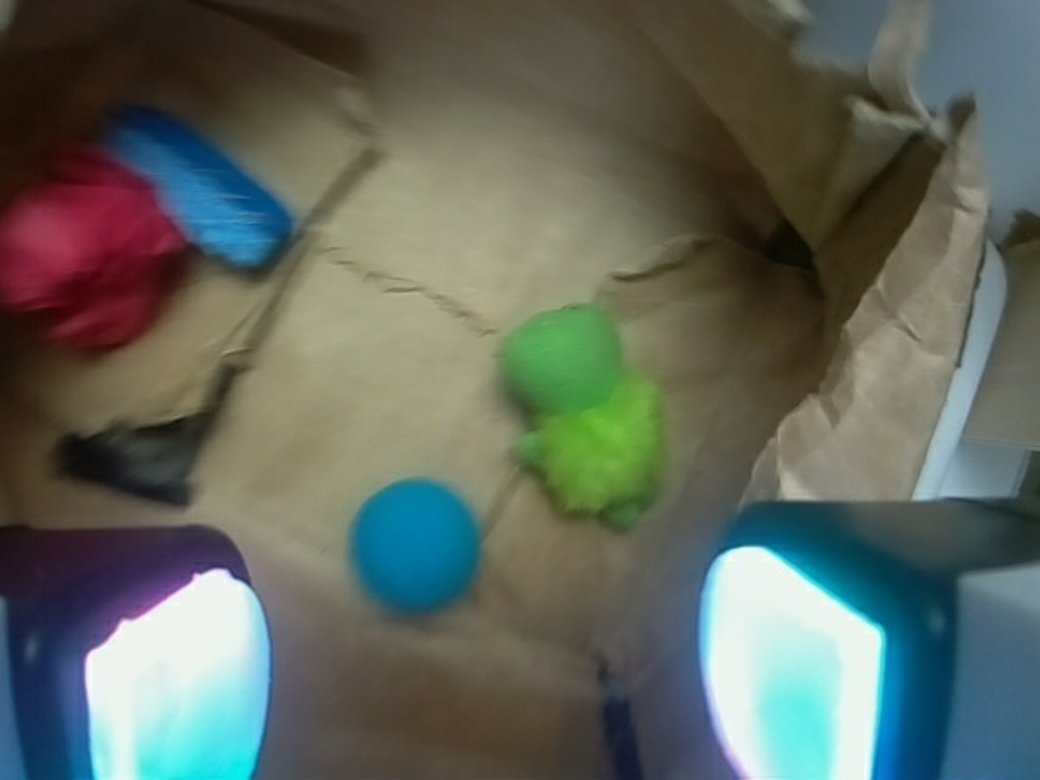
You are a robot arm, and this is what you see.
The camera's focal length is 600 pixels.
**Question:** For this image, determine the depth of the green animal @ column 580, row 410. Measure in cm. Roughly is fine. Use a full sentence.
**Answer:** The green animal @ column 580, row 410 sits 17 cm from the camera.

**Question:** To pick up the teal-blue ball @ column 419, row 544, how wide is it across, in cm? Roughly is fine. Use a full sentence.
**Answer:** The real width of the teal-blue ball @ column 419, row 544 is roughly 4 cm.

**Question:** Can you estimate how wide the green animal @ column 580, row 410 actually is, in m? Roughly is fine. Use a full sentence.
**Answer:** The physical width of the green animal @ column 580, row 410 comes out to 0.04 m.

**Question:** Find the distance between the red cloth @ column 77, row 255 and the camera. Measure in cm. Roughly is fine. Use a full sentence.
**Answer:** Relative to the camera, the red cloth @ column 77, row 255 sits at a depth of 16 cm.

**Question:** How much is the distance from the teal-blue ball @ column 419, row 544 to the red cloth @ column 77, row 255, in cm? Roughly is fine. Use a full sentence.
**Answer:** The red cloth @ column 77, row 255 lies at a distance from the teal-blue ball @ column 419, row 544 of about 13 cm.

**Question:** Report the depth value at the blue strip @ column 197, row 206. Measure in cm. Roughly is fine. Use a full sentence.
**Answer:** Along the camera's viewing axis, the blue strip @ column 197, row 206 is 19 cm out.

